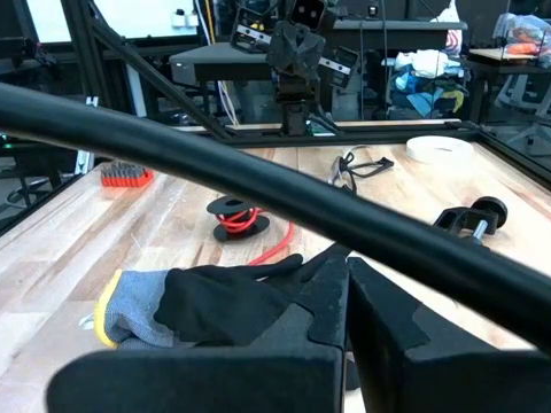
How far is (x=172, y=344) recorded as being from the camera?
0.923 feet

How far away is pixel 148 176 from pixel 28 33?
226.7cm

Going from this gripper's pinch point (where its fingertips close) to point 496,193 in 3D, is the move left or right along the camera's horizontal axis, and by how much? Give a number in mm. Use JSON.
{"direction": "right", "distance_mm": 292}

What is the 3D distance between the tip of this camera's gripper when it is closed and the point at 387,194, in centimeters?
43.3

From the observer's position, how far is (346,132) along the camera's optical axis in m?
0.770

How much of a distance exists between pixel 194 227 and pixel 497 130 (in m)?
3.630

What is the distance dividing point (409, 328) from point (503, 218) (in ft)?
1.344

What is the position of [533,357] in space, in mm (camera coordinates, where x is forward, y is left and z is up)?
(33, -25, -14)

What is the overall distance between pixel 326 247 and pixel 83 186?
415 millimetres

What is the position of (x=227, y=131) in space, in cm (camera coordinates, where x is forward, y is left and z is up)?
(74.2, 9.1, 14.8)

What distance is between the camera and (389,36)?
3.044 feet

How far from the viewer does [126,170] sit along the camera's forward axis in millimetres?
601

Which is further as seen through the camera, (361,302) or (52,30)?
(52,30)

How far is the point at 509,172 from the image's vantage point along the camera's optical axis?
55.4cm

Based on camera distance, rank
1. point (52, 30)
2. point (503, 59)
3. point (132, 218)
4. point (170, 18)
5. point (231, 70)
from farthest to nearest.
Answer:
point (170, 18) → point (52, 30) → point (503, 59) → point (231, 70) → point (132, 218)

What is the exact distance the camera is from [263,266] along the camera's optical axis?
1.091 feet

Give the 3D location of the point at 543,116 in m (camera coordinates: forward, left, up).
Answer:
(2.771, -2.164, 0.730)

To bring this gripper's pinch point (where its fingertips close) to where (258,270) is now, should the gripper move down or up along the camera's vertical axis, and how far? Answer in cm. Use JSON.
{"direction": "down", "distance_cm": 3.7}

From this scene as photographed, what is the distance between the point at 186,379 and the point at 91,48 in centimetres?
76.5

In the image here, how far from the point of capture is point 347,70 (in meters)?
0.561

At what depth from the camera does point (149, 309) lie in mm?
298

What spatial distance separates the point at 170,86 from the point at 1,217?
2.167 m

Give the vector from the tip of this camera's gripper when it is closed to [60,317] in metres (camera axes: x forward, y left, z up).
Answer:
(0.236, 0.210, -0.079)

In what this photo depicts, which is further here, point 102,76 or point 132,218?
point 102,76

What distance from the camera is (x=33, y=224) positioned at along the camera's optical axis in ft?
1.655

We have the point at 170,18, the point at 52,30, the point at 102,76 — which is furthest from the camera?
the point at 170,18

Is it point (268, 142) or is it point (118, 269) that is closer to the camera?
point (118, 269)
